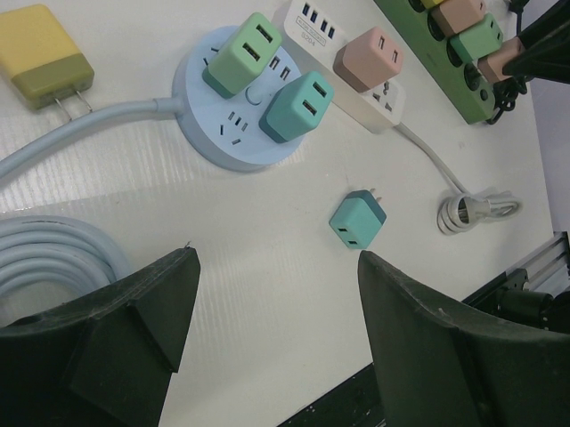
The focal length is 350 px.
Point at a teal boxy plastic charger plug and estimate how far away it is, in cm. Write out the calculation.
Pixel: (359, 218)
Endpoints: (343, 242), (373, 196)
Size in the image = sqrt((373 - 343)^2 + (242 - 196)^2) = 55 px
True size: about 5.2 cm
Depth = focal length * true size / size in the image = 350 * 5.2 / 55 = 33.1 cm
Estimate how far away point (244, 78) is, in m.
0.22
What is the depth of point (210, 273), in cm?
26.7
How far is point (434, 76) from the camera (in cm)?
45.1
